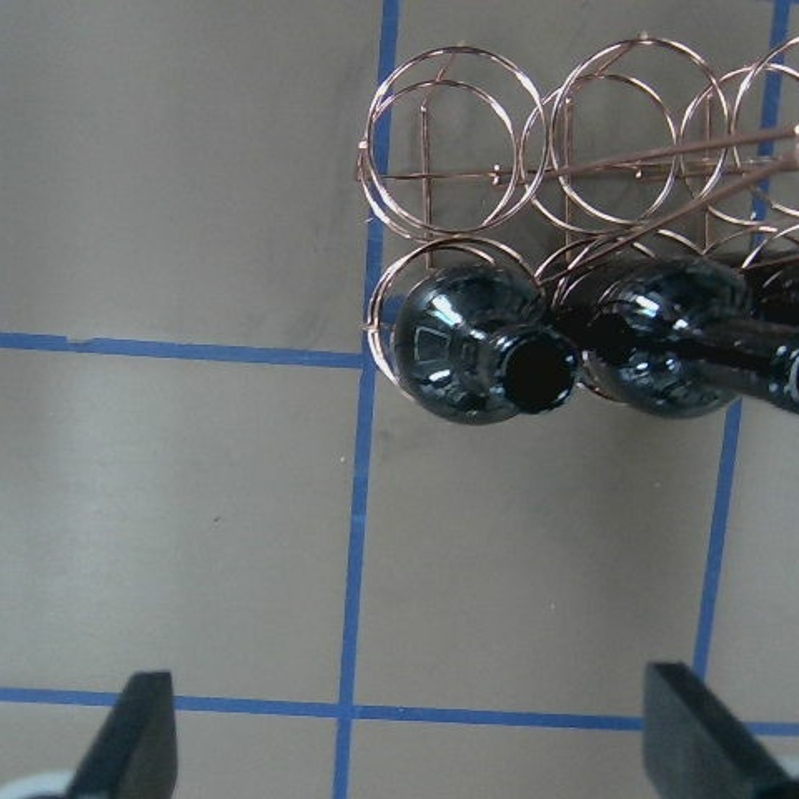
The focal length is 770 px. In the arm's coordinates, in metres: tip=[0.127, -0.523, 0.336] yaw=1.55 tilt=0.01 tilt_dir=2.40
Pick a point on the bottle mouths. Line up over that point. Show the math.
Bottle mouths: pixel (535, 368)
Going straight down, the gripper lands at: (363, 446)
Offset right in the picture ≈ 0.049 m
Offset up in the picture ≈ 0.061 m
Picture right, in the arm's axes = (cos(yaw), sin(yaw)) = (cos(1.55), sin(1.55)) = (0.021, 1.000)
Picture up, in the arm's axes = (-sin(yaw), cos(yaw)) = (-1.000, 0.021)
Move = offset right × picture right + offset up × picture up = 0.049 × (0.021, 1.000) + 0.061 × (-1.000, 0.021) = (-0.060, 0.050) m
New position = tip + move = (0.127, -0.523) + (-0.060, 0.050) = (0.067, -0.473) m
Length of the move = √((-0.060)² + 0.050²) = 0.078 m
Lined up before the move (within 0.02 m)? 0.078 ≥ 0.02, so no
